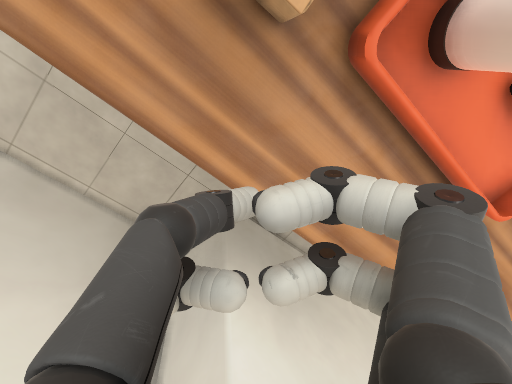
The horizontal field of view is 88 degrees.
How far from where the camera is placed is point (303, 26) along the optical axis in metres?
0.267

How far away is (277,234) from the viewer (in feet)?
4.553

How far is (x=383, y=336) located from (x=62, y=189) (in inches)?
51.93

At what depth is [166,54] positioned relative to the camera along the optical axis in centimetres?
26.3

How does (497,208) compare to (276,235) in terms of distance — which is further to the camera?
(276,235)

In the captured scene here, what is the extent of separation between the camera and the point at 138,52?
0.851 feet

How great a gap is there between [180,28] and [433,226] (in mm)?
278

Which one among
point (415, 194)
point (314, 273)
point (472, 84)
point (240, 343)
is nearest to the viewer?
point (415, 194)

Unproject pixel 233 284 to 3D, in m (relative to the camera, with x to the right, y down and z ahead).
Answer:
(-0.009, 0.036, 0.103)

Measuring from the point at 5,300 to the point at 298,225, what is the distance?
3.082ft

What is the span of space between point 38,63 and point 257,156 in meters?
1.039

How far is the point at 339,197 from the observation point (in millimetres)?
88

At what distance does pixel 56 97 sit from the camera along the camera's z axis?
971mm

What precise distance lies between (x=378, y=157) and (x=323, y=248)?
0.275 metres

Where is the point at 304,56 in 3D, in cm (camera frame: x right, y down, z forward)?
(5.1, -14.3, 28.0)

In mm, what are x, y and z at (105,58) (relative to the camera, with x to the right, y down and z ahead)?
(-147, -130, 258)

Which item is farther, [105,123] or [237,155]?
[105,123]

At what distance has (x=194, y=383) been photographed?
65.0 cm

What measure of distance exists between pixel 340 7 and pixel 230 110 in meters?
0.149

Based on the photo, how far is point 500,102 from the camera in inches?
12.74

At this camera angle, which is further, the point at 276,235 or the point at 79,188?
the point at 276,235

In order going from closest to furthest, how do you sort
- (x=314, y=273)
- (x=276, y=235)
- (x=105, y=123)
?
(x=314, y=273)
(x=105, y=123)
(x=276, y=235)

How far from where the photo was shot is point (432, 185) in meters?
0.081
